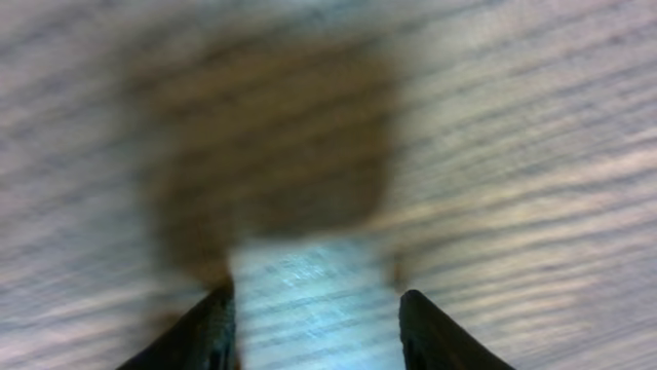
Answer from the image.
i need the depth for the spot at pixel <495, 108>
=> approximately 3.4 in
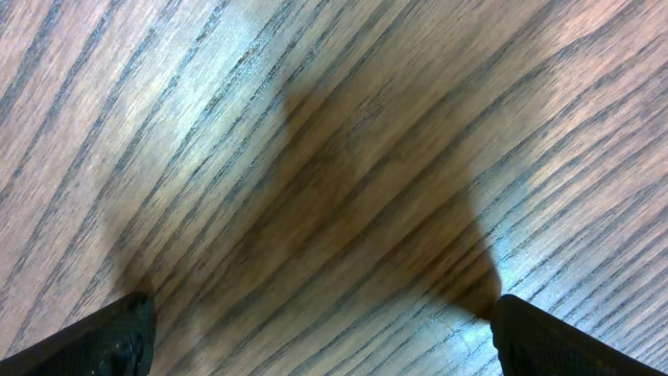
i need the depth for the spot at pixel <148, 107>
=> approximately 3.2 in
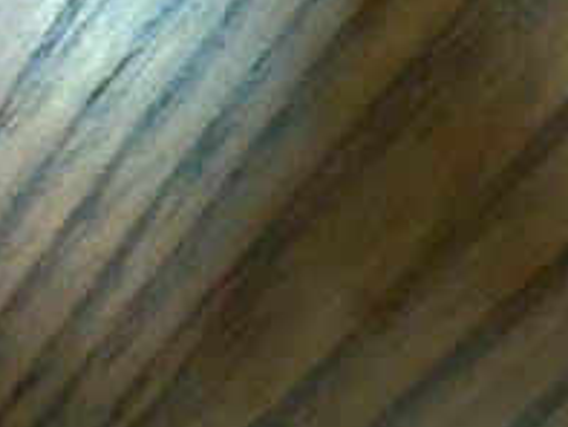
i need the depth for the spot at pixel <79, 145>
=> approximately 3.6 in
